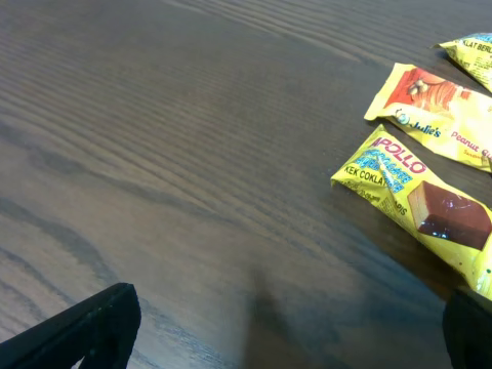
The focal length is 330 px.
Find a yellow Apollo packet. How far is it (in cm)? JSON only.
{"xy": [454, 224], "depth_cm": 18.3}
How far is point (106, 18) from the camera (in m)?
0.31
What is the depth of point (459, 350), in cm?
8.7
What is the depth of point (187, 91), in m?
0.26
